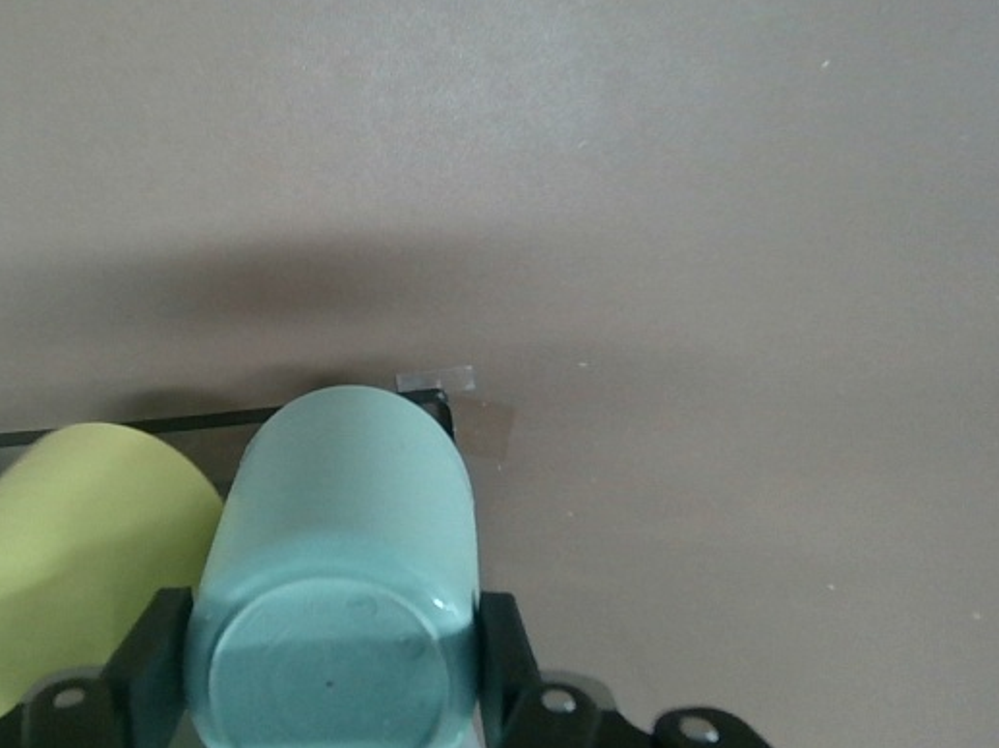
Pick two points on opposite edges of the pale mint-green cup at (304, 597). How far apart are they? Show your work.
Actual span ≈ 5.4 cm
Edges: (196, 595), (478, 602)
Apparent span = sqrt((478 - 196)^2 + (602 - 595)^2) = 282 px
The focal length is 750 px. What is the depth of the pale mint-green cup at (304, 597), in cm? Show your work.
Depth = focal length * actual span / apparent span = 750 * 5.4 / 282 = 14.4 cm
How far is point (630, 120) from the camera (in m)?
0.271
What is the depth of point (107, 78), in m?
0.265
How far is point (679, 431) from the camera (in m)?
0.300
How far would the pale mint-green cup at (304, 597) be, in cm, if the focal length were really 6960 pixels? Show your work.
Depth = focal length * actual span / apparent span = 6960 * 5.4 / 282 = 133.3 cm
